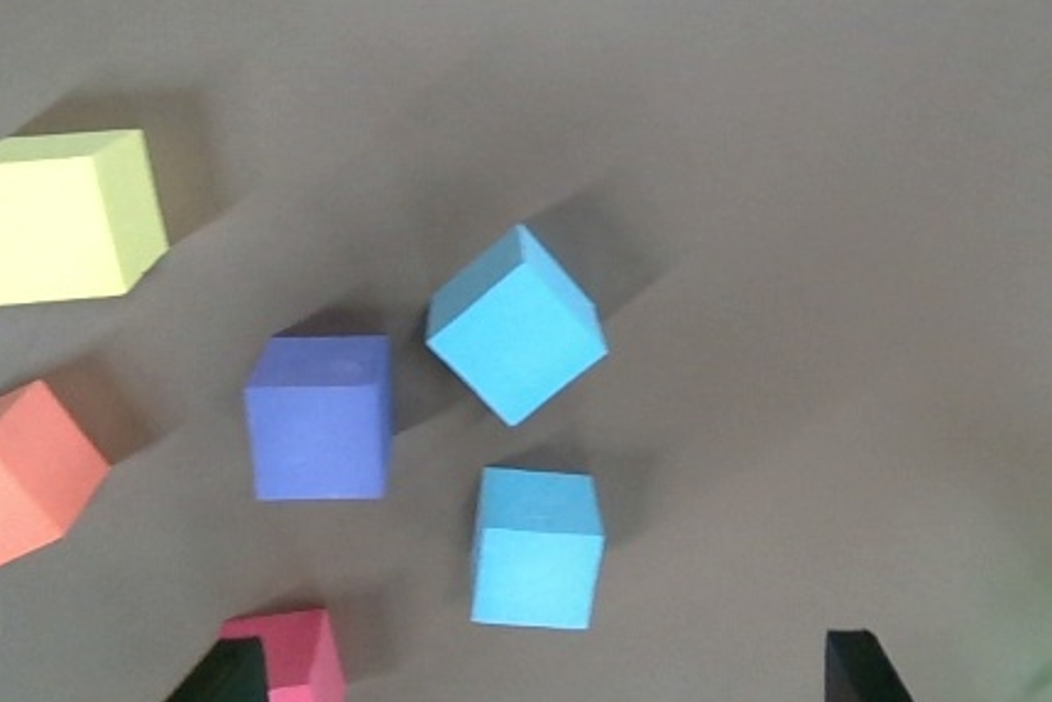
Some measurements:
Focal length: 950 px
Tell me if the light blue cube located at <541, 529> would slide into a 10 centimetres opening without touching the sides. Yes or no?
yes
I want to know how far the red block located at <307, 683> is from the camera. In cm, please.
approximately 49.2 centimetres
